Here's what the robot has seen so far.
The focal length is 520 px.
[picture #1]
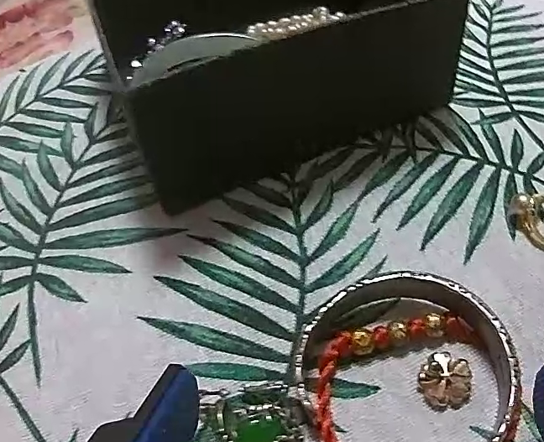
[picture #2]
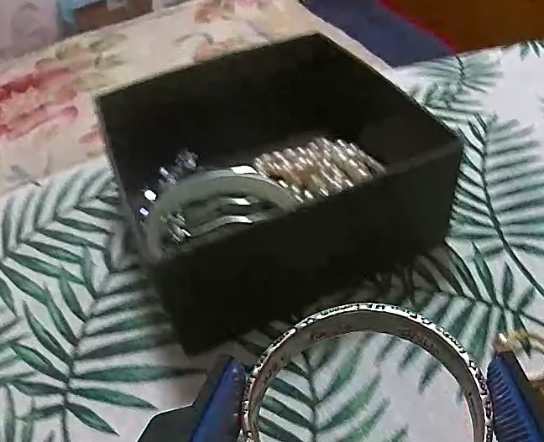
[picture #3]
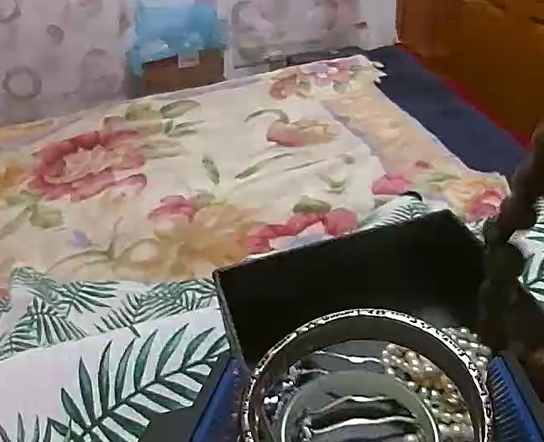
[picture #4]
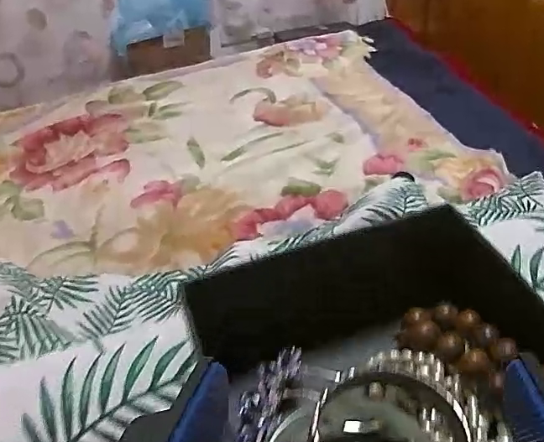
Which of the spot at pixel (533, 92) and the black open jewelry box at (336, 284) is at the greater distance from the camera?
The spot at pixel (533, 92).
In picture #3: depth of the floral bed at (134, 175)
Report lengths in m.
0.996m.
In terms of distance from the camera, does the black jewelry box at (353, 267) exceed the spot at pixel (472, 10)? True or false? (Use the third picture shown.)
False.
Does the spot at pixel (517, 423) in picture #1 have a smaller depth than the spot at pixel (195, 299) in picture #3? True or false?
True.
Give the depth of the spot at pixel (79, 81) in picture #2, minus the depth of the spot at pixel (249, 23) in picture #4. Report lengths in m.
-0.909m.
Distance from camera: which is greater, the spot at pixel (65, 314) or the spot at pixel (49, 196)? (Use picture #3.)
The spot at pixel (49, 196).
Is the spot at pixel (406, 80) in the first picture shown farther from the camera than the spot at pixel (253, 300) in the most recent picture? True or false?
False.
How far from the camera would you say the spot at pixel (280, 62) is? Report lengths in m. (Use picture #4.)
1.231m.
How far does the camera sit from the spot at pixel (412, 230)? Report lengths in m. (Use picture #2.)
0.206m.
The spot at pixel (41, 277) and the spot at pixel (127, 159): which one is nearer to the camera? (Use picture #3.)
The spot at pixel (41, 277).
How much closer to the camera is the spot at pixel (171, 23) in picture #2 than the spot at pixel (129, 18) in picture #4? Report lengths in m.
0.539m.
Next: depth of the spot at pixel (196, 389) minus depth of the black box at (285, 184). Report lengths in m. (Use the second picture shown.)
-0.059m.
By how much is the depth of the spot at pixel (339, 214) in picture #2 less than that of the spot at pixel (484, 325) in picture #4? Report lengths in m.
0.029m.
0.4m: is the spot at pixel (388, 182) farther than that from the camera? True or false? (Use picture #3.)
True.
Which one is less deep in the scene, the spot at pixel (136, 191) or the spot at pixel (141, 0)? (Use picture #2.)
The spot at pixel (136, 191).
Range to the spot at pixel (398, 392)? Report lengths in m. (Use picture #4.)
0.192m.
